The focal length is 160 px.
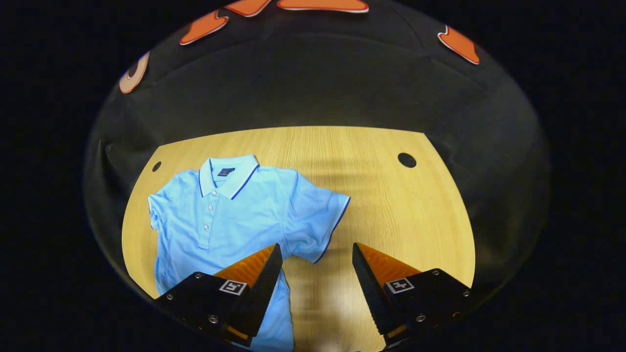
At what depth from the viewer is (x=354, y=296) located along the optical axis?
0.167 metres

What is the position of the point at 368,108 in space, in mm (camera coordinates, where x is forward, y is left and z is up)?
(348, -142, 208)

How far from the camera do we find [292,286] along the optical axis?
0.598 ft

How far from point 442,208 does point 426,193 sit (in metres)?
0.056

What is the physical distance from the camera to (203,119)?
35.0 cm

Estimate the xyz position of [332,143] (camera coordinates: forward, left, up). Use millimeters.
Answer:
(376, -47, 102)

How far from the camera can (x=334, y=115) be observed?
381 millimetres

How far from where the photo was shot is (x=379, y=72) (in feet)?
0.763

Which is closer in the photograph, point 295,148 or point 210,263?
point 210,263

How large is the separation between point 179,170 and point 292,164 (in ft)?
1.177

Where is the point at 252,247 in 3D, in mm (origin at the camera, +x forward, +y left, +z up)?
(216, 99, -122)

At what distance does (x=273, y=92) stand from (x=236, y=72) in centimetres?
10.8

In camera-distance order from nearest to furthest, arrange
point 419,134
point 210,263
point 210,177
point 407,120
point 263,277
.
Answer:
point 263,277 < point 210,263 < point 210,177 < point 407,120 < point 419,134

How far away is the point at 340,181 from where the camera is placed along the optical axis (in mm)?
304

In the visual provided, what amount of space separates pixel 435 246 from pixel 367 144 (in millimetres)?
312

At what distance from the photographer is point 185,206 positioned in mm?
259

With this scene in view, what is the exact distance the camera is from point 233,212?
0.259m

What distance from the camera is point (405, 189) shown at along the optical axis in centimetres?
28.5

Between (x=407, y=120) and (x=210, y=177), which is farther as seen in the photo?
(x=407, y=120)

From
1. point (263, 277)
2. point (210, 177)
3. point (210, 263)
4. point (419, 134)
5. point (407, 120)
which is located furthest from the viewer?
point (419, 134)

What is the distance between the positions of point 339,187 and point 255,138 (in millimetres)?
280

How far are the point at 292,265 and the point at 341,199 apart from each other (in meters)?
0.153

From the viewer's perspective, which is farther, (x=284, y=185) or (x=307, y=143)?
(x=307, y=143)
